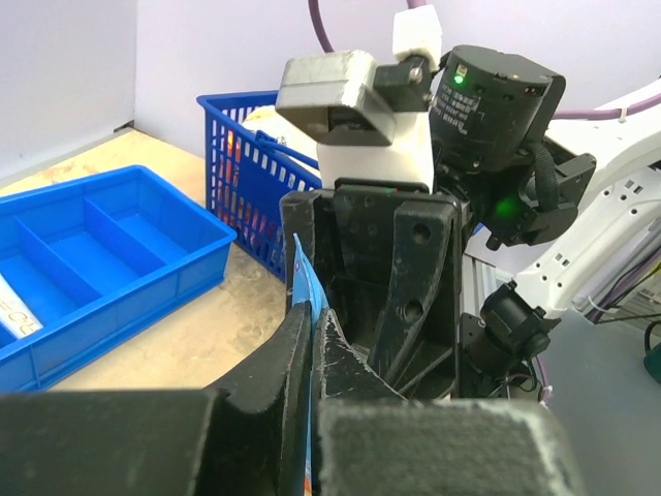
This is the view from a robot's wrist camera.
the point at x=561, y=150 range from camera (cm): 29.4
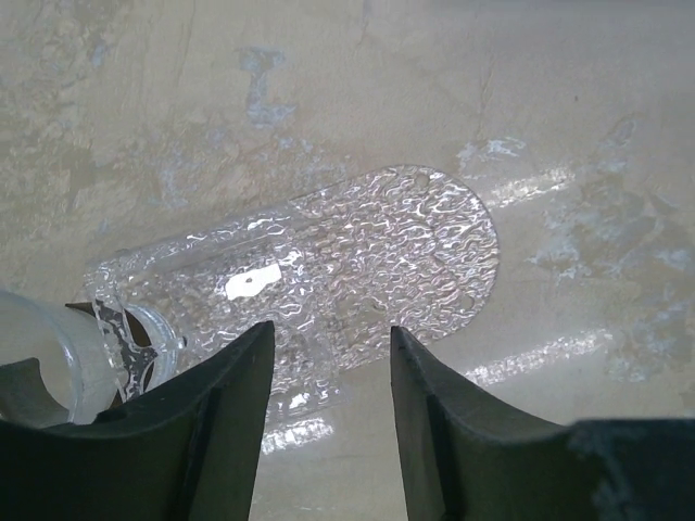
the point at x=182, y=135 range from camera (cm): 28.4
